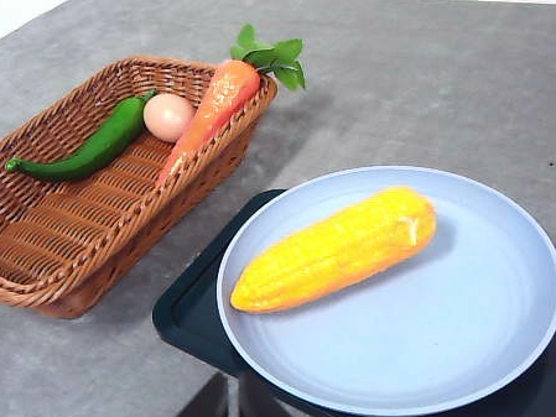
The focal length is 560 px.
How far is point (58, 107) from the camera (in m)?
0.51
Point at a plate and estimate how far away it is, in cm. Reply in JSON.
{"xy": [450, 323], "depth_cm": 32.8}
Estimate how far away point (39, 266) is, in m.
0.44
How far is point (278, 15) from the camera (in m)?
0.73
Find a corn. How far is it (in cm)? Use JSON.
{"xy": [338, 250], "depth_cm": 33.3}
